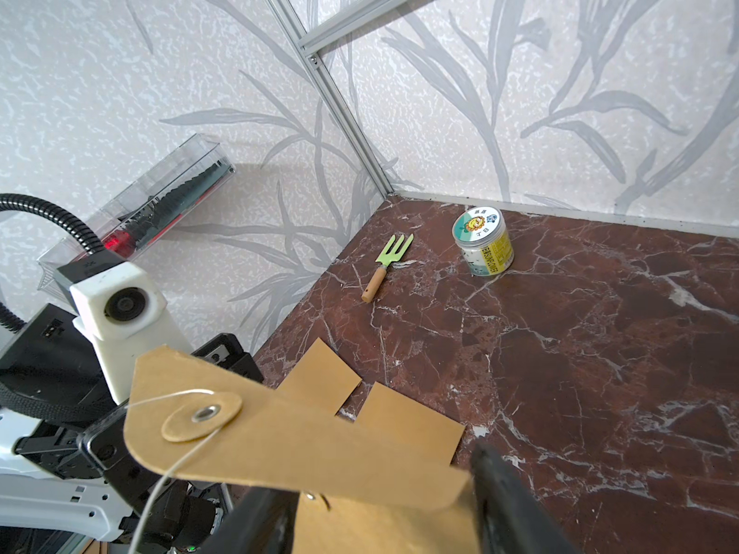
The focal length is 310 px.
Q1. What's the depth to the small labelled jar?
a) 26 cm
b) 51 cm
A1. b

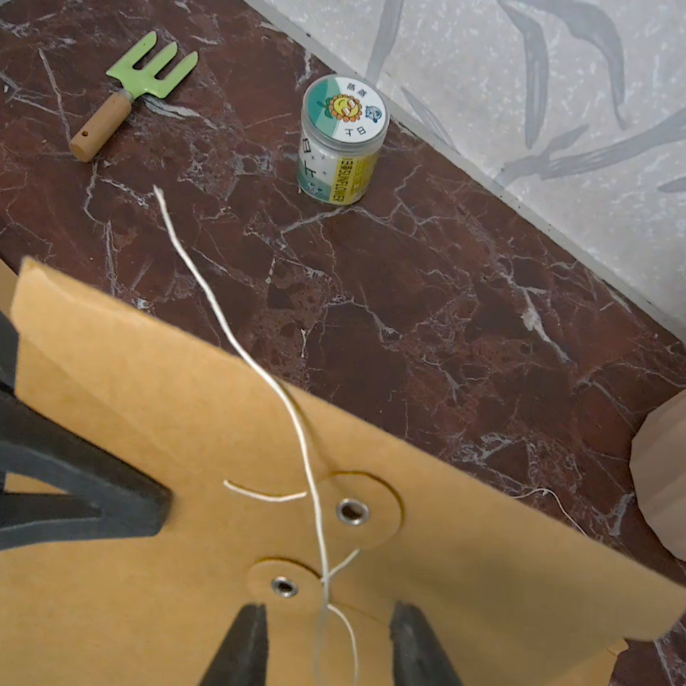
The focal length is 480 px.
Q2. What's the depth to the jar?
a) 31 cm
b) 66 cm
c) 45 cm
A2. c

